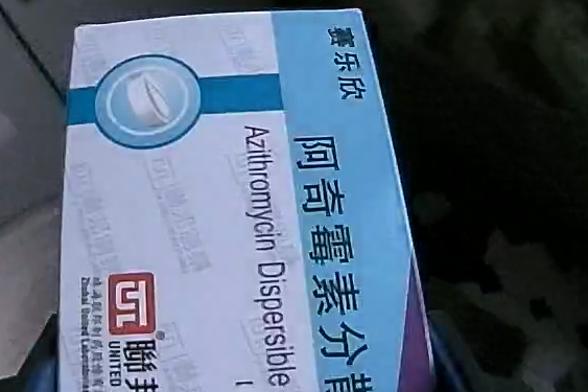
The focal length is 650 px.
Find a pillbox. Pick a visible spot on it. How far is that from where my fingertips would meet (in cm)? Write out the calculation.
Where the fingertips would meet: at (249, 333), depth ≈ 12.9 cm
Pillbox: at (236, 276), depth ≈ 10.7 cm
Forward = object depth - fingertip depth = 10.7 - 12.9 = -2.2 cm
Right of the fingertips ≈ -0.2 cm
Down from the fingertips ≈ -1.6 cm
Straight-line distance = sqrt(forward^2 + right^2 + down^2) = sqrt((-2.2)^2 + (-0.2)^2 + (-1.6)^2) = 2.7 cm
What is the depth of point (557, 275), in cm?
97.8
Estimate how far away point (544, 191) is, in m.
0.859
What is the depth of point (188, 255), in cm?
10.8
